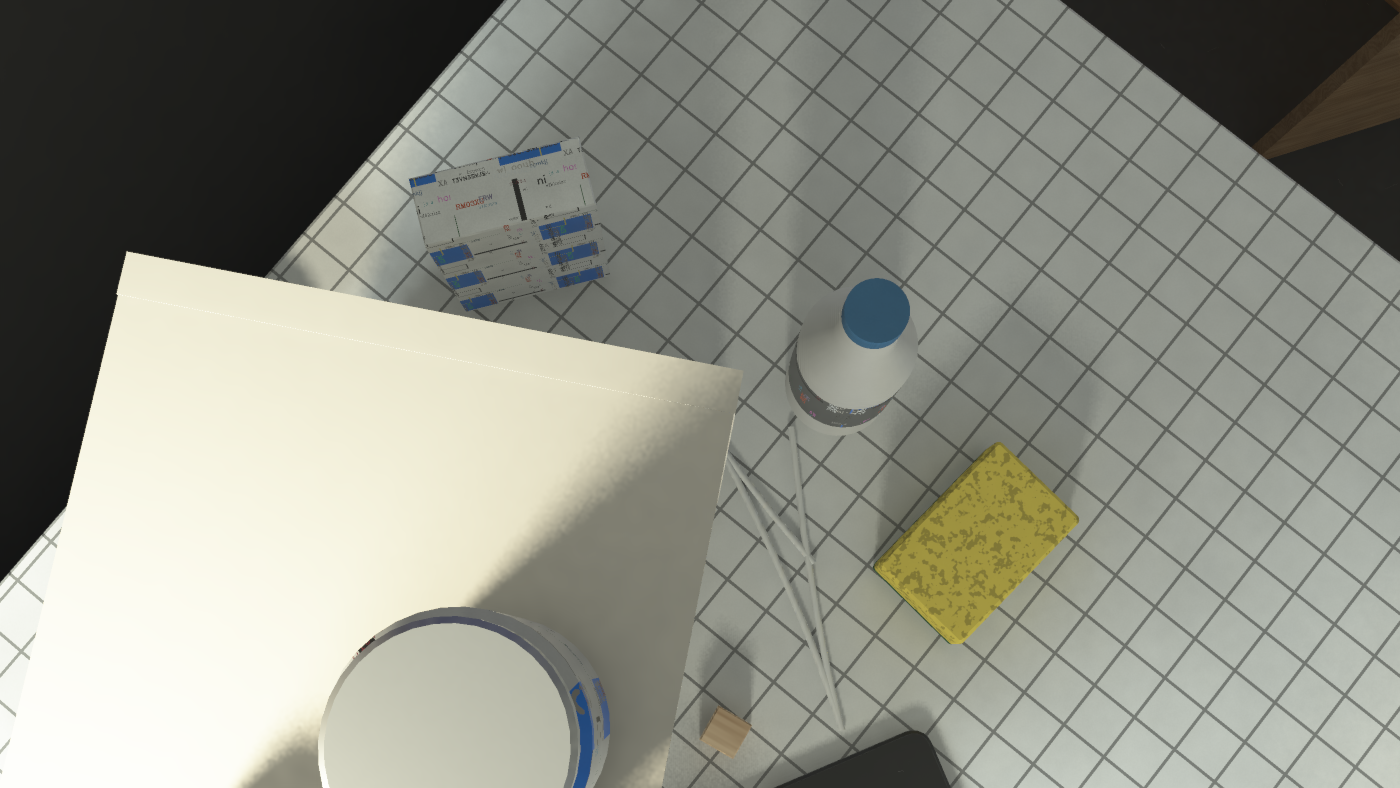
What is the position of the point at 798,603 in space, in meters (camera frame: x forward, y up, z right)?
(1.064, -0.118, 0.056)

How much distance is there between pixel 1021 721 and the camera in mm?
1059

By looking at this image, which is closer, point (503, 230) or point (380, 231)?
point (503, 230)

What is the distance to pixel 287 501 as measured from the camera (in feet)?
2.227

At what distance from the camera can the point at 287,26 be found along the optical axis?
149.5cm

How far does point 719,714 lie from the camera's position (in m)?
1.037

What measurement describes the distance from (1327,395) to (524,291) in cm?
46.5

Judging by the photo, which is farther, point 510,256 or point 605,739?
point 510,256

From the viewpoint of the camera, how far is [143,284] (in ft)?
2.260

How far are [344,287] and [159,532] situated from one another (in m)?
0.429

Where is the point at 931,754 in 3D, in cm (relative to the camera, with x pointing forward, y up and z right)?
(104.8, -20.0, 12.9)

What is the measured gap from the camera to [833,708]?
1056 mm

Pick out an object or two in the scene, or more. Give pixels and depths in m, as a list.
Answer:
- sponge (976, 543): 1.037 m
- cube (725, 732): 1.036 m

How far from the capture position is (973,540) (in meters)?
1.037

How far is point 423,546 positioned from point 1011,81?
570mm

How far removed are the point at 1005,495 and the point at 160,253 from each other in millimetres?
853

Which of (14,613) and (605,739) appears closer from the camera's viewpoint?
(605,739)

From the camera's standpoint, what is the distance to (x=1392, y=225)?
1.910 metres
